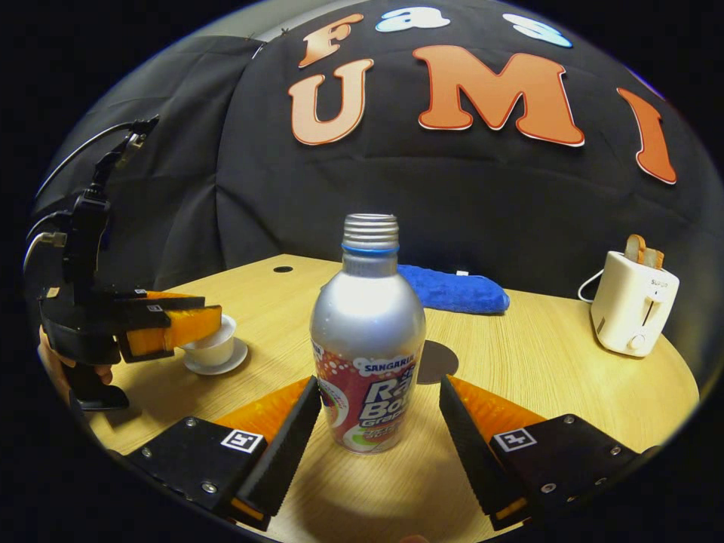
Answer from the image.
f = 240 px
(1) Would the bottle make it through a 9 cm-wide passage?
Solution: Yes
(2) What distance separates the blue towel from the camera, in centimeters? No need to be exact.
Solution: 39 cm
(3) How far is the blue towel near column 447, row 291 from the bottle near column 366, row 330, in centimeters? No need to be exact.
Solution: 32 cm
